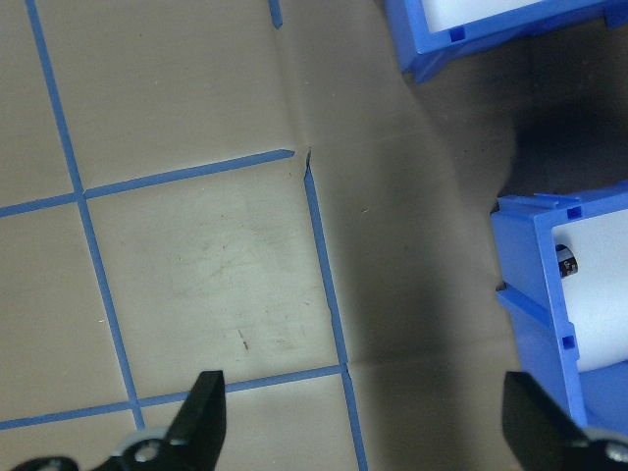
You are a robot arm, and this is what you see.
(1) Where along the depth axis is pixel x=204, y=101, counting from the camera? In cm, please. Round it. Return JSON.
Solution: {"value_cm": 46}
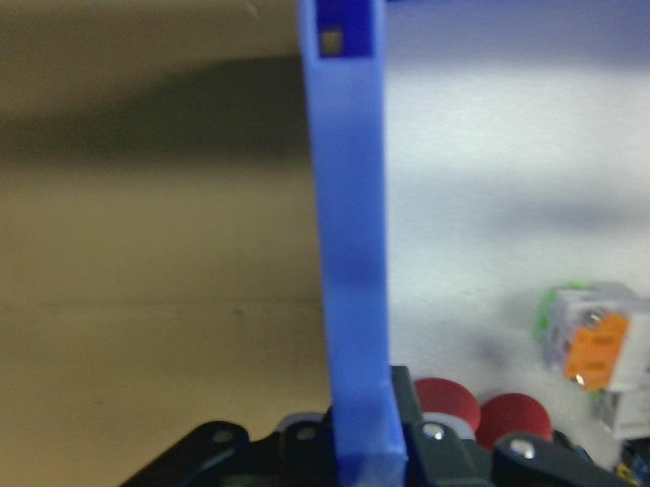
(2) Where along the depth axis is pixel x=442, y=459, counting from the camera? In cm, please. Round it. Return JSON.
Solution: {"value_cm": 10}
